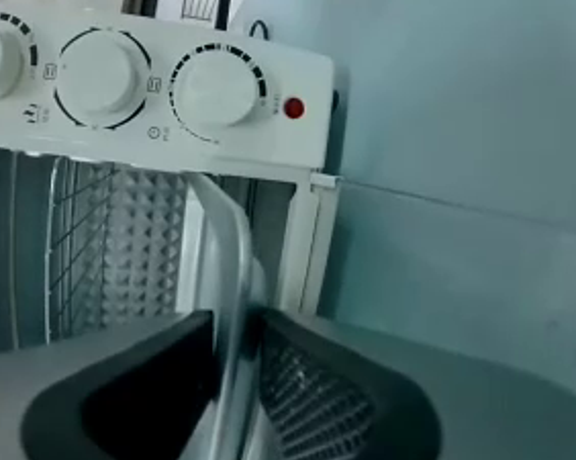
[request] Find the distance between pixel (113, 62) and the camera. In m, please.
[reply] 0.112 meters.
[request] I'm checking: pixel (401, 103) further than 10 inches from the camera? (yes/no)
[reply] No.
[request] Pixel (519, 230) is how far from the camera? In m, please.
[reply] 0.103 meters.
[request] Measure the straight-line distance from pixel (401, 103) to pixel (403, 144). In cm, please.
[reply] 2.3 centimeters.
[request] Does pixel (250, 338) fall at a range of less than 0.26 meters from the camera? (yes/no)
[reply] Yes.
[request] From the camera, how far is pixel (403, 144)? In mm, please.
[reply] 158 millimeters.
